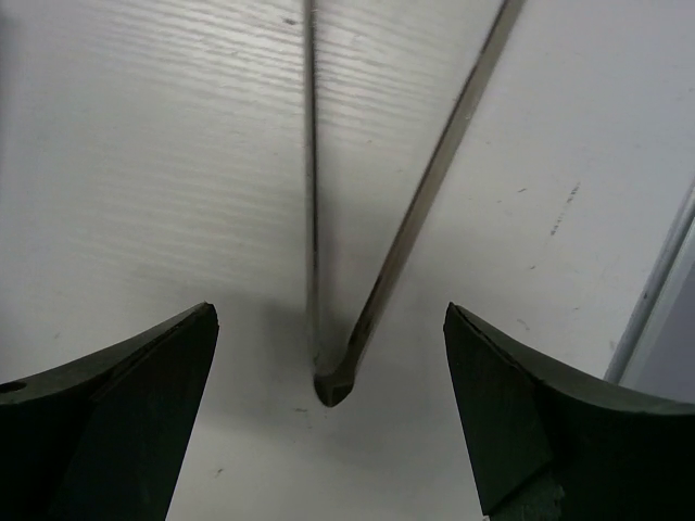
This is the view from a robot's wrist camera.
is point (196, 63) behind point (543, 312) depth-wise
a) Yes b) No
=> b
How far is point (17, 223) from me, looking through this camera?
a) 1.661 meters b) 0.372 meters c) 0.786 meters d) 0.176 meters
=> d
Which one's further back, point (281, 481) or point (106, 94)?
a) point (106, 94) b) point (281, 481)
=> b
